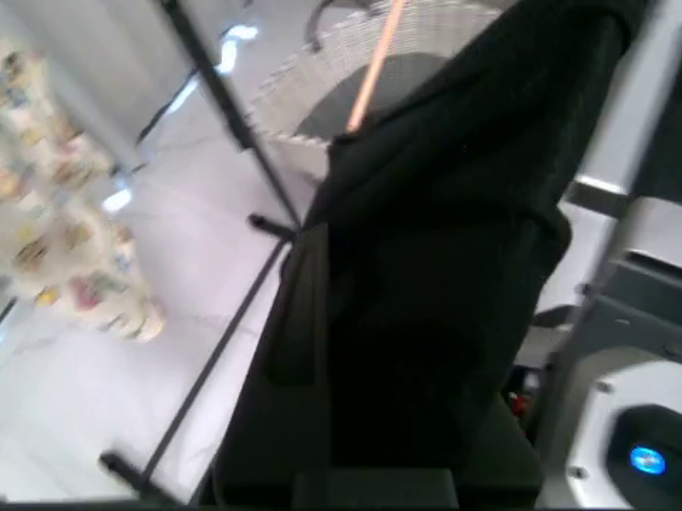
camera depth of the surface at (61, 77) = 1146 mm
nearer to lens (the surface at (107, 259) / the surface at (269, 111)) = The surface at (107, 259)
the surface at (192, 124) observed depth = 1515 mm
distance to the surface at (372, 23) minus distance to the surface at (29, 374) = -260 mm
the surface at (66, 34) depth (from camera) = 1176 mm
